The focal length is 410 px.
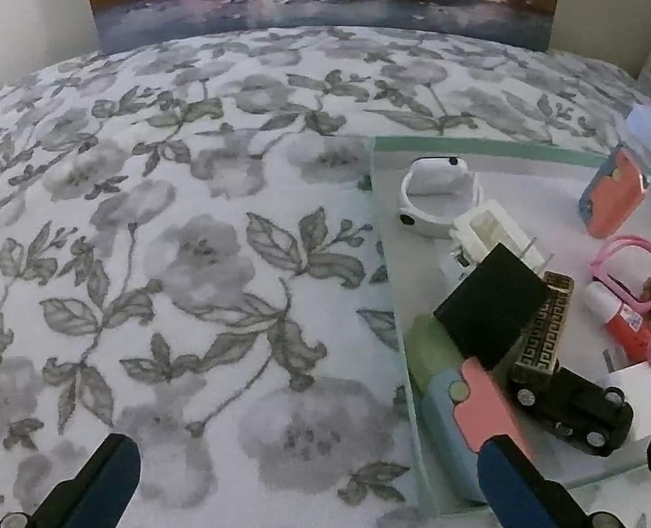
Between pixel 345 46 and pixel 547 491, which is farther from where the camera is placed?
pixel 345 46

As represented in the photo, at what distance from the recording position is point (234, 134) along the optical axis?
0.309m

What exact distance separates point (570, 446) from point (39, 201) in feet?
1.389

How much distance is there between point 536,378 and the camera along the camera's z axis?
17.5cm

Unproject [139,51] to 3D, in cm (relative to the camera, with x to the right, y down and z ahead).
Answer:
(-22.9, -28.2, 42.9)

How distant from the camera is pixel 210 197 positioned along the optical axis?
0.907 feet

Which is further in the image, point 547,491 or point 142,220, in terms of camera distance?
point 142,220

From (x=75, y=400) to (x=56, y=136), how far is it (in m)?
0.293

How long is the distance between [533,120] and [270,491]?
0.382 metres

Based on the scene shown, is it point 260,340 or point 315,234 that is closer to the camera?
point 260,340

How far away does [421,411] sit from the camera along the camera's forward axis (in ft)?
0.619

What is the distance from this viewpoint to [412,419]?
0.175 m

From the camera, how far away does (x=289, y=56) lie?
38.7 centimetres

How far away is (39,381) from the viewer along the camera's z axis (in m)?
0.199

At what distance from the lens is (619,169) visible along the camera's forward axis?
225 mm

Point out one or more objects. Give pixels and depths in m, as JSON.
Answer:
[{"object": "black plug adapter", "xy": [496, 308], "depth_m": 0.183}, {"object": "black toy truck", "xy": [575, 404], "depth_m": 0.163}, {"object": "shallow green-rimmed tray", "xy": [506, 148], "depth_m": 0.276}]

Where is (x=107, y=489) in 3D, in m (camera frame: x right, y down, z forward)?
(-0.052, 0.052, 0.075)

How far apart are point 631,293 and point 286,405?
25.5 centimetres
